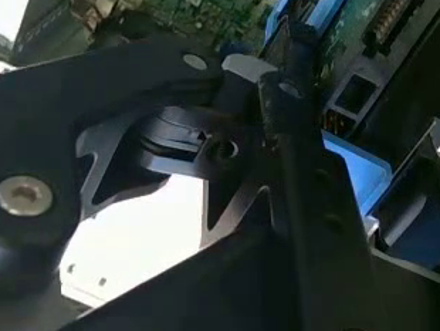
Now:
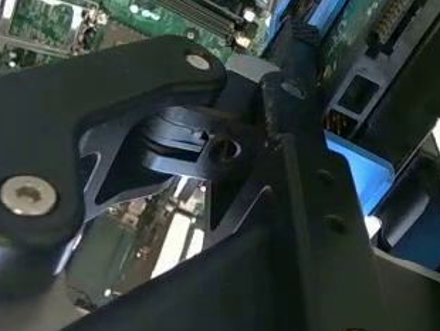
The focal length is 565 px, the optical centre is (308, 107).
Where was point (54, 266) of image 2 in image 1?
on the gripper
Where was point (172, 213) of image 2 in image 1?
hidden
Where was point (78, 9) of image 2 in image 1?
out of view
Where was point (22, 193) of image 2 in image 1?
on the gripper
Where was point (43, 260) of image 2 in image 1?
on the gripper
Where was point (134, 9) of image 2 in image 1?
out of view
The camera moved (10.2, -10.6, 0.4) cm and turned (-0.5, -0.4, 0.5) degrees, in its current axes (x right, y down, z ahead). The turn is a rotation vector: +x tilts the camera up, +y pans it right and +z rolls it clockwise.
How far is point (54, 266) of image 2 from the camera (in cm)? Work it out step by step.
In image 1: it moves with the camera, so can't triangulate
Estimated depth ≈ 6.8 cm
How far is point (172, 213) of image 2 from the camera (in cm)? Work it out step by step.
In image 1: hidden, so can't triangulate
Estimated depth ≈ 50.8 cm
